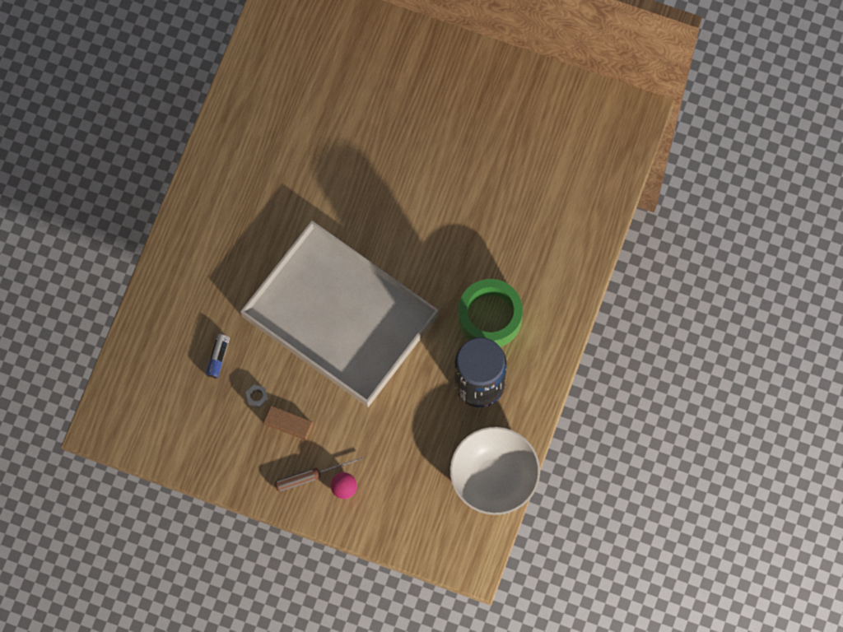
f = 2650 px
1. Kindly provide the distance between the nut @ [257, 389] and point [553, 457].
0.80 m
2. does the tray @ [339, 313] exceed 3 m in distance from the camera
yes
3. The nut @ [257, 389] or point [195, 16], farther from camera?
point [195, 16]
